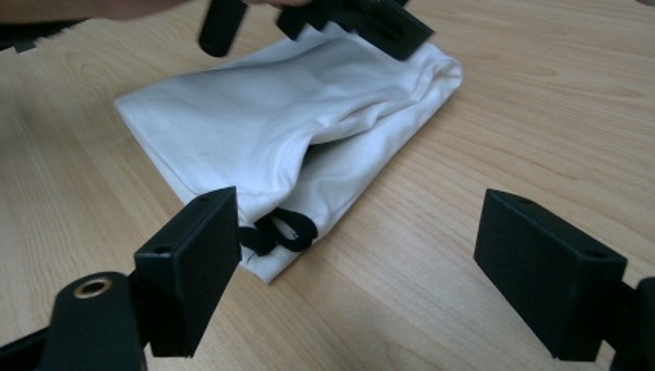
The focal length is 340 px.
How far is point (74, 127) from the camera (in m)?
0.270
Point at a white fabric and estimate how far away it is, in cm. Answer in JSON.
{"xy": [226, 122], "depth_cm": 20.8}
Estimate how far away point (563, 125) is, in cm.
19.9
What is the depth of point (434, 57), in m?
0.204
